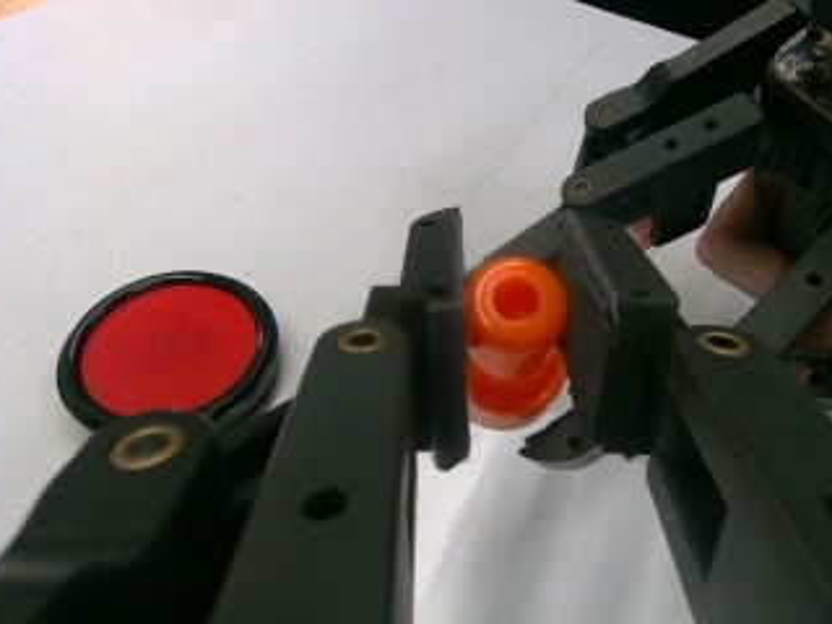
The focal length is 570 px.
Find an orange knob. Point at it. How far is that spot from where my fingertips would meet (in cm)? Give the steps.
Where the fingertips would meet: pixel (498, 287), depth ≈ 10.8 cm
Orange knob: pixel (516, 305), depth ≈ 10.8 cm
Ahead = object depth - fingertip depth = 10.8 - 10.8 = 0.0 cm
Right of the fingertips ≈ 0.3 cm
Down from the fingertips ≈ 0.3 cm
Distance = √(ahead² + right² + down²) = √(0.0² + 0.3² + 0.3²) = 0.4 cm
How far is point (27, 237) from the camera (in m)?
0.227
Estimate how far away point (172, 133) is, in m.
0.279
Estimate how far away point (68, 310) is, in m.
0.208
